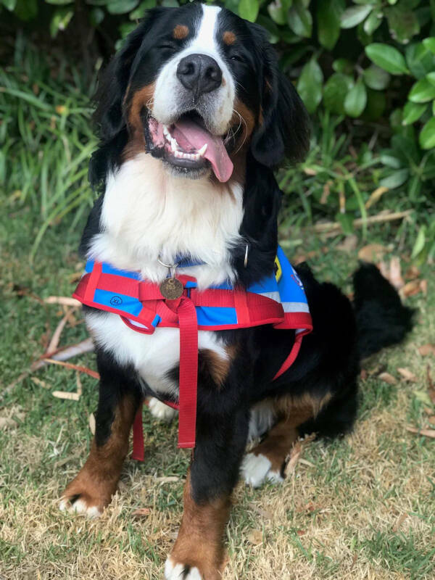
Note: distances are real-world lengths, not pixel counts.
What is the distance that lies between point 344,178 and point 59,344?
199 centimetres

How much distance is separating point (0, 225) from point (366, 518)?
2.79 meters

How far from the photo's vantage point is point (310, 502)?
2188 mm

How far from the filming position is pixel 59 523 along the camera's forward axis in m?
2.02

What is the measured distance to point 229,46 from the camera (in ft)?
6.15

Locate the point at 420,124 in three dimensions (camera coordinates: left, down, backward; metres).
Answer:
(-1.26, -1.03, -3.95)

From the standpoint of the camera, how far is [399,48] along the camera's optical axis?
11.9 ft

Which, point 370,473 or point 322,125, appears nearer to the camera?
point 370,473

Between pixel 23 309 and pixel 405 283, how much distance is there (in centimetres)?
211

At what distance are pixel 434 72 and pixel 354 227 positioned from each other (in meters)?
1.17

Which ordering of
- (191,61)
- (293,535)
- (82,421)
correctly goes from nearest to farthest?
1. (191,61)
2. (293,535)
3. (82,421)

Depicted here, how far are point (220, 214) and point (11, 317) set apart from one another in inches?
65.4

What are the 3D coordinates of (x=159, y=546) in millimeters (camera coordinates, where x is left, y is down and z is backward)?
(182, 800, -1991)

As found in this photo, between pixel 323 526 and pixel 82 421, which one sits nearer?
pixel 323 526

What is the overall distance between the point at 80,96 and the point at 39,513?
9.83 ft

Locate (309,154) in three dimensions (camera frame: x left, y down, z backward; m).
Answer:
(-0.57, -0.84, -3.92)

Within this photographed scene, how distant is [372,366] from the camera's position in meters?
2.96

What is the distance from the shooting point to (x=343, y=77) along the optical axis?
3633 mm

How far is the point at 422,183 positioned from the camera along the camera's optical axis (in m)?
3.88

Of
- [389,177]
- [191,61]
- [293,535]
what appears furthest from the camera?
[389,177]

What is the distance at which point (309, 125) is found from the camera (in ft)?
6.99

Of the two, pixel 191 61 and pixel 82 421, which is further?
pixel 82 421

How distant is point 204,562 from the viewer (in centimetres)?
190
